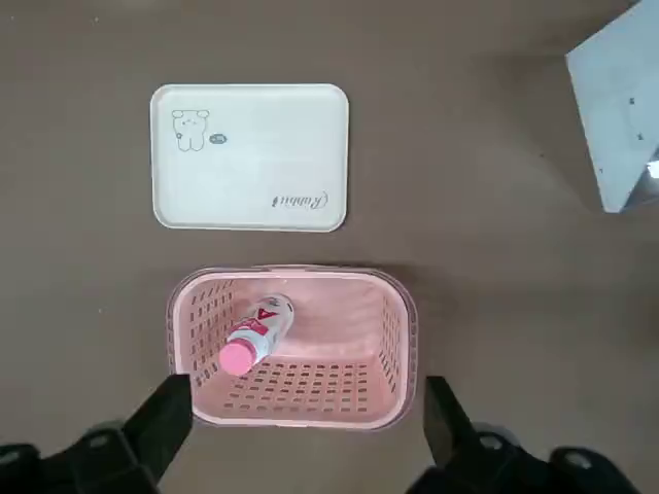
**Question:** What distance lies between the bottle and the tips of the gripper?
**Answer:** 0.332 m.

